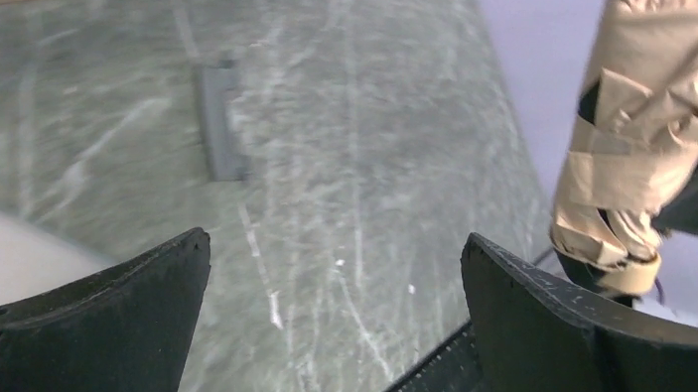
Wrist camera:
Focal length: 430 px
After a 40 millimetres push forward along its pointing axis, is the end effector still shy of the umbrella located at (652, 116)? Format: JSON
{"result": true}
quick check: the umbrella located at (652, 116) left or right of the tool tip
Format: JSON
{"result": "right"}
